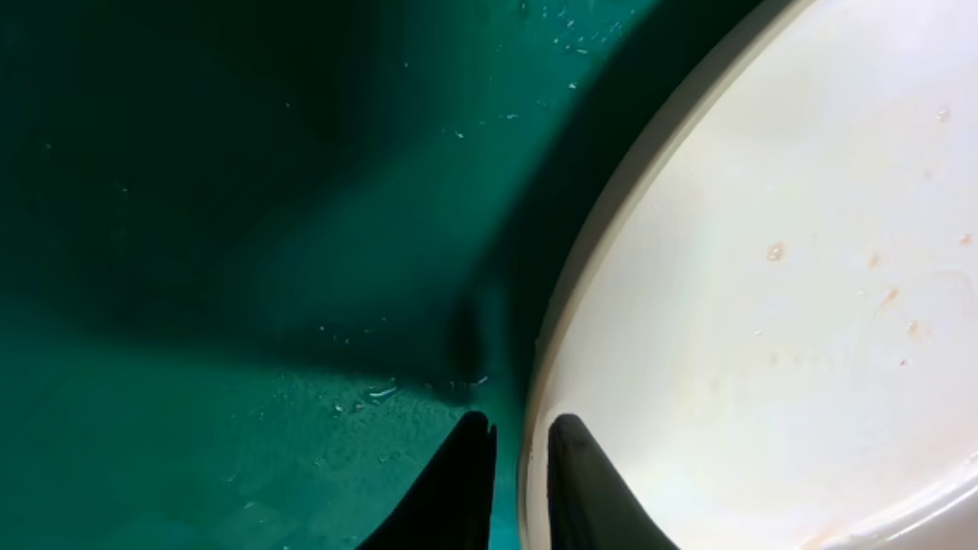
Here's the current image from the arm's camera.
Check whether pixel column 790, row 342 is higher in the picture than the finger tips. Yes
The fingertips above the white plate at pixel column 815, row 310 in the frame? No
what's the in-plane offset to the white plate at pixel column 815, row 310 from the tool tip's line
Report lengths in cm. Right 6.4 cm, then up 0.7 cm
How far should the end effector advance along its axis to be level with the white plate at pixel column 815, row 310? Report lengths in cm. Around 3.0 cm
